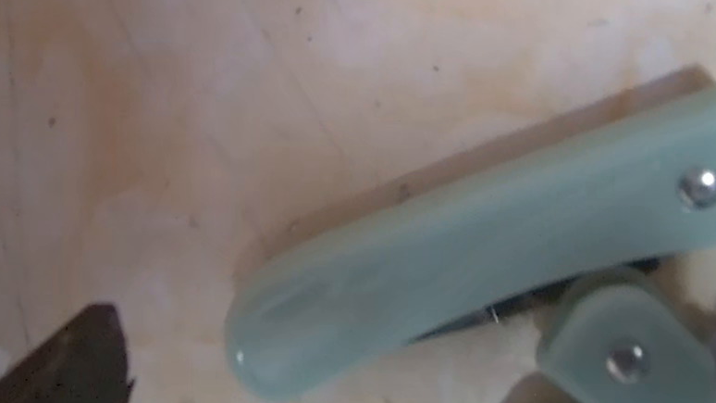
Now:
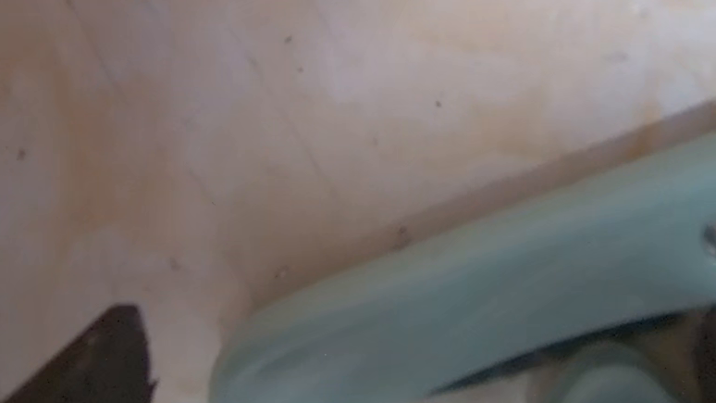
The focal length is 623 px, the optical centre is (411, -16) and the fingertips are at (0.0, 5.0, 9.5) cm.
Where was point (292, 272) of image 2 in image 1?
[302, 225]
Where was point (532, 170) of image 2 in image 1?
[522, 130]
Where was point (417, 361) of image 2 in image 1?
[414, 305]
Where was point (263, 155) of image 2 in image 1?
[275, 118]
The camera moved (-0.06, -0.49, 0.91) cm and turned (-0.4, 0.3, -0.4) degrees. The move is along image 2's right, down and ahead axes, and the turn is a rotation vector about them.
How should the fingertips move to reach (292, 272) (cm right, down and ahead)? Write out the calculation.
Same point in image 1: (302, 225)
Lens distortion: small
Corrected for the turn = (302, 225) rotated by (0.4, -0.3, 0.4) degrees = (297, 219)
Disparity in y = 219 - 272 = -53 px
Pixels from centre = 219 - (-16) = 235 px
Depth = (focal length * move down - pixels from centre * move ahead) / disparity = (623 * (-0.49) - 235 * 0.91) / (-53) = (-305.27 - 213.85) / (-53) = -519.12 / (-53) = 9.8 cm
Right of the camera: about -1.9 cm
Down from the camera: about 4.2 cm
Offset = (right, down, depth) - fingertips = (-1.9, 4.2, 9.8) - (0.0, 5.0, 9.5) = (-1.9, -0.8, 0.3) cm
Between the fingers? maybe
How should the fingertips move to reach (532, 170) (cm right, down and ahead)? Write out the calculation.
Same point in image 1: (522, 130)
Lens distortion: small
Corrected for the turn = (522, 130) rotated by (0.4, -0.3, 0.4) degrees = (517, 126)
Disparity in y = 126 - 170 = -44 px
Pixels from centre = 126 - (-16) = 142 px
Depth = (focal length * move down - pixels from centre * move ahead) / disparity = (623 * (-0.49) - 142 * 0.91) / (-44) = (-305.27 - 129.22) / (-44) = -434.49 / (-44) = 9.9 cm
Right of the camera = (x - centre x) * depth / focal length = (532 - 411) * 9.9 / 623 = 1.9 cm
Down from the camera = (y - centre y) * depth / focal length = (170 - (-16)) * 9.9 / 623 = 3.0 cm
Offset = (right, down, depth) - fingertips = (1.9, 3.0, 9.9) - (0.0, 5.0, 9.5) = (1.9, -2.0, 0.4) cm
Between the fingers? no
